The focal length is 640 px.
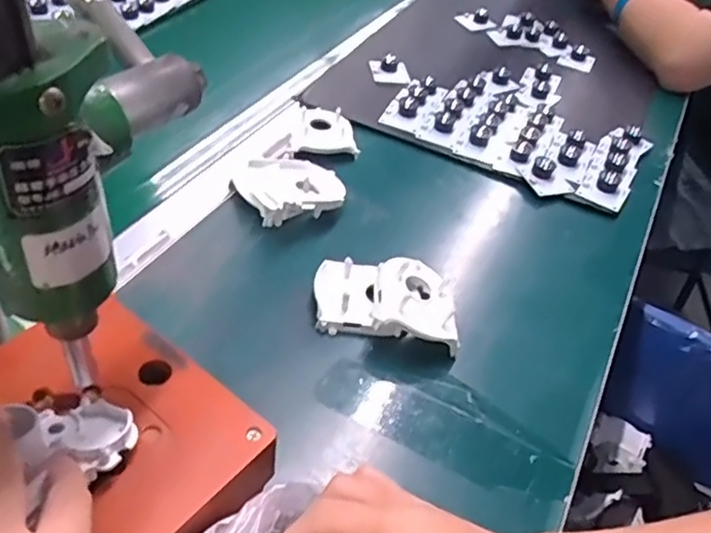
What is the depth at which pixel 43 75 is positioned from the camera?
193mm

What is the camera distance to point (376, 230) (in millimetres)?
567

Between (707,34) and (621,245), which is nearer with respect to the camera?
(621,245)

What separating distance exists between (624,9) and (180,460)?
0.826 metres

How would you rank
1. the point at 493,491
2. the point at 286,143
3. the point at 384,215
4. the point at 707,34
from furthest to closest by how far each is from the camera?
the point at 707,34
the point at 286,143
the point at 384,215
the point at 493,491

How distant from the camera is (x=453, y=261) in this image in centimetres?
57.8

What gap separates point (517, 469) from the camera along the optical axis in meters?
0.417

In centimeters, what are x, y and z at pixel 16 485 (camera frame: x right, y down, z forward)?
(-13.2, 8.5, 25.0)

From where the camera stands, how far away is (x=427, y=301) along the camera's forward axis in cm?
49.1

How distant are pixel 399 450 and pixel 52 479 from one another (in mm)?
214

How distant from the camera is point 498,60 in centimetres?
81.5

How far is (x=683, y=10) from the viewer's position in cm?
76.0

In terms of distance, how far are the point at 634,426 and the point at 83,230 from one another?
787 mm

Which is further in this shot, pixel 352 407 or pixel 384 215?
pixel 384 215

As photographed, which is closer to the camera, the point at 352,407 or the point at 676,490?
the point at 352,407

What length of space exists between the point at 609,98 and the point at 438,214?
1.176 ft

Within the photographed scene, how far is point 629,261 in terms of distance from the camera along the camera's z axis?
0.594 m

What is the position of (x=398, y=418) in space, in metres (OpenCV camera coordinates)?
(0.029, 0.103, 0.434)

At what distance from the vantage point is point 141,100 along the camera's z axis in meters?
0.273

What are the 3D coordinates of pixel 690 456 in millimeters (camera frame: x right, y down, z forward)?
(427, 243, 822)

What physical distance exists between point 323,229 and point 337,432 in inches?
7.82

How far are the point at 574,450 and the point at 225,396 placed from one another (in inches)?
9.37

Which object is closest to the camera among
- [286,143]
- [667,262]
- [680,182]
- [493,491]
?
[493,491]
